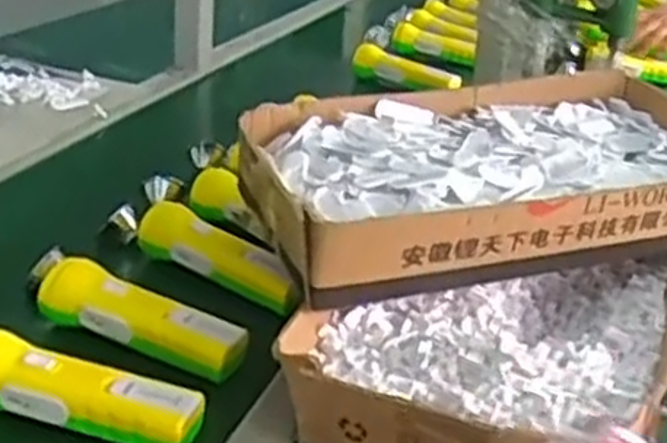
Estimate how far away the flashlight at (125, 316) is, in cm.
73.6
